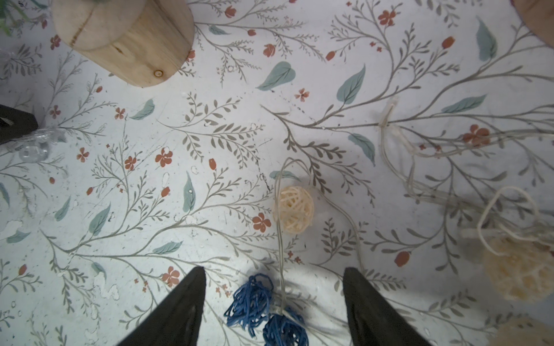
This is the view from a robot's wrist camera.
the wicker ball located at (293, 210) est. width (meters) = 0.027
